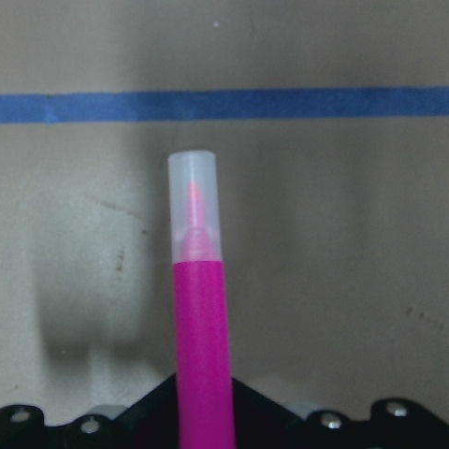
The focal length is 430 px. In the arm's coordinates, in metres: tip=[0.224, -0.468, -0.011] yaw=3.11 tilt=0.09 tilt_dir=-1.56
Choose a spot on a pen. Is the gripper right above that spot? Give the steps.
Pen: pixel (205, 402)
Going straight down, the gripper lands at: (197, 381)
Gap right in the picture ≈ 0.000 m
Gap up in the picture ≈ 0.012 m (measured in the arm's xy plane; from this camera angle, the point appears below the landing spot)
Picture right, in the arm's axes = (cos(yaw), sin(yaw)) = (cos(3.11), sin(3.11)) = (-1.000, 0.032)
Picture up, in the arm's axes = (-sin(yaw), cos(yaw)) = (-0.032, -1.000)
Move = gap right × picture right + gap up × picture up = 0.000 × (-1.000, 0.032) + 0.012 × (-0.032, -1.000) = (0.000, -0.012) m
Goal = tip + move = (0.224, -0.468) + (0.000, -0.012) = (0.224, -0.480) m
Length of the move = √(0.000² + (-0.012)²) = 0.012 m
Lined up (within 0.02 m)? 0.012 < 0.02, so yes
